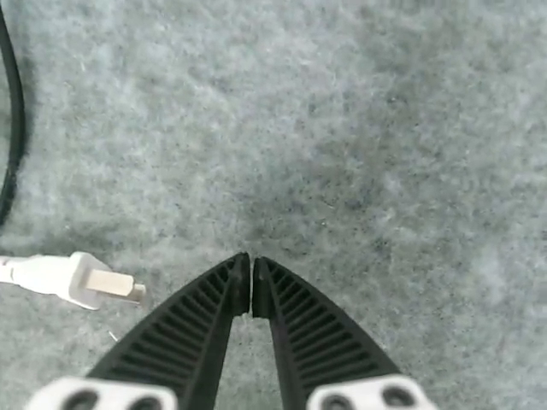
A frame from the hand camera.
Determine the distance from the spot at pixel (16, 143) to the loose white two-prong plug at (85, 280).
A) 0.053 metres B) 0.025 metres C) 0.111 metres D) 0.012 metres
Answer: A
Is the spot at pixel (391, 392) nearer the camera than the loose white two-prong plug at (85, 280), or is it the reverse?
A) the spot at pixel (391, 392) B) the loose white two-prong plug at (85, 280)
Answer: A
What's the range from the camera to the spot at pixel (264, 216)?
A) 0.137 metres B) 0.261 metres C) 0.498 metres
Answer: A
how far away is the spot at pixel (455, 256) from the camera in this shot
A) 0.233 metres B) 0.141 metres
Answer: B
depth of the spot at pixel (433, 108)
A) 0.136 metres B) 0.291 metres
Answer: A
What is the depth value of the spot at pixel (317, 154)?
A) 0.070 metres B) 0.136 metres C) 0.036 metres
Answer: B
